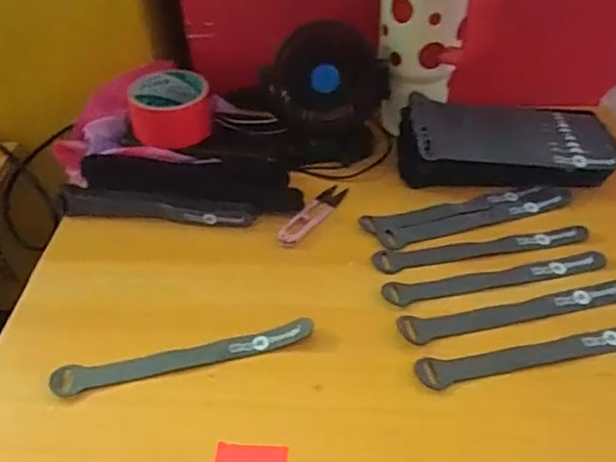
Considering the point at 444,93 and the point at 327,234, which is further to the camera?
the point at 444,93

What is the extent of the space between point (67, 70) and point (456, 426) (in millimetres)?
1107

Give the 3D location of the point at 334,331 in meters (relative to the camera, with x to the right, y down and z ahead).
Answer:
(0.021, 0.079, 0.454)

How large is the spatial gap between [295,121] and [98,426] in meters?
0.360

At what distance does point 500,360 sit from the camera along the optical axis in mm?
438

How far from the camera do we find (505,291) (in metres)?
0.485

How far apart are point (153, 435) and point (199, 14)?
0.475 meters

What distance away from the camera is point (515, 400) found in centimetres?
41.4

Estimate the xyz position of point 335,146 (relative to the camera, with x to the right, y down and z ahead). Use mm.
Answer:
(30, -90, 617)

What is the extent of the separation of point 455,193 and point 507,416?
0.244 m

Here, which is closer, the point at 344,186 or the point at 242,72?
the point at 344,186

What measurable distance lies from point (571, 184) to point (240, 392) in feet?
1.247

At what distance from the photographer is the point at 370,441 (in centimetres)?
38.8

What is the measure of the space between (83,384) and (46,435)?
1.74 inches

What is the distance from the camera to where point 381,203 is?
573 mm

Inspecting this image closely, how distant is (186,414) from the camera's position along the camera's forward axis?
415 mm

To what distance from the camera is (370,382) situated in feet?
1.371

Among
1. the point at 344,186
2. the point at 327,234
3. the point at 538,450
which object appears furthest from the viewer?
the point at 344,186

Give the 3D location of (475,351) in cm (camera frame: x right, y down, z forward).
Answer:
(12.8, 9.2, 44.0)

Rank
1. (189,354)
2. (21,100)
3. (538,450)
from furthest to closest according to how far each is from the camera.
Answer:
1. (21,100)
2. (189,354)
3. (538,450)

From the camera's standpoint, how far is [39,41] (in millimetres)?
1134

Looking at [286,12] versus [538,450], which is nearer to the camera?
[538,450]

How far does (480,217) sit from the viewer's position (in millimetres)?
552
